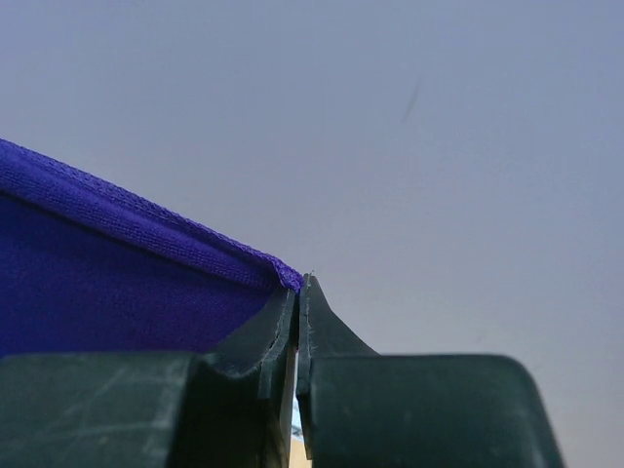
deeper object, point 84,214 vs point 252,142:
Point 252,142.
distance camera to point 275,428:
64 mm.
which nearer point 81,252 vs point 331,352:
Point 331,352.
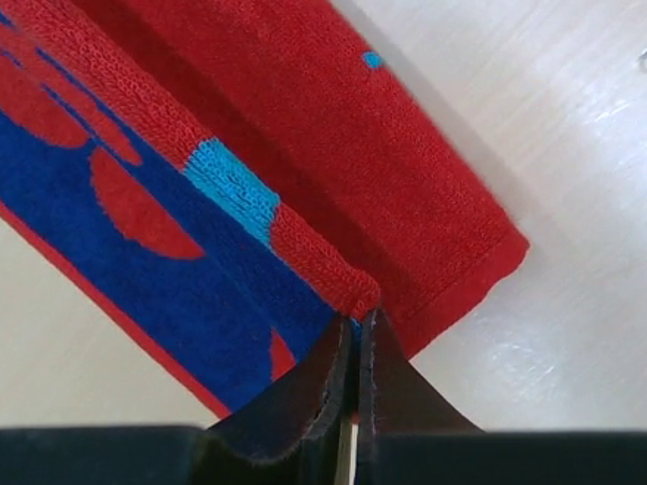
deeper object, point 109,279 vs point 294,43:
Point 109,279.
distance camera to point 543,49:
174 mm.
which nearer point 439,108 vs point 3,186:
Point 439,108.
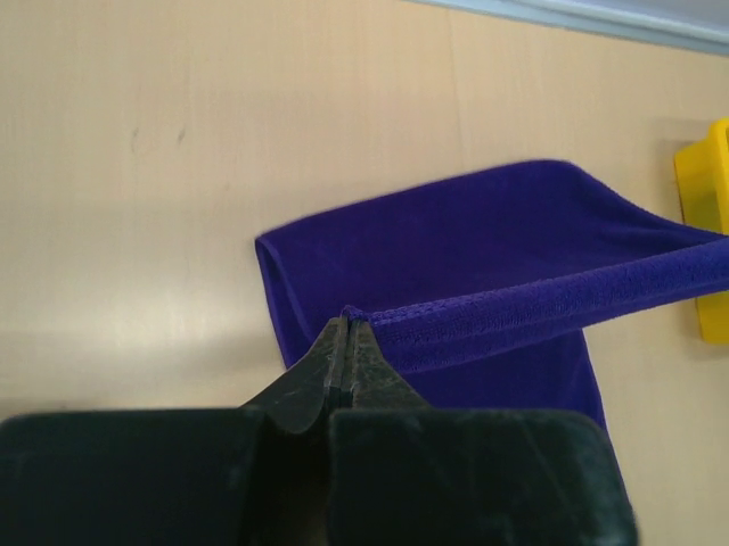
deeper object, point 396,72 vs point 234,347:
Point 396,72.
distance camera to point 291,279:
358 mm.
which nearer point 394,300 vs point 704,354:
Point 394,300.
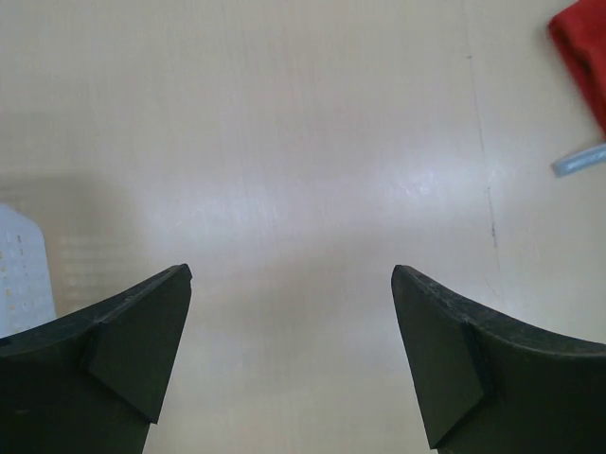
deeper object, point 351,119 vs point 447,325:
Point 351,119.
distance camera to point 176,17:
285 mm.
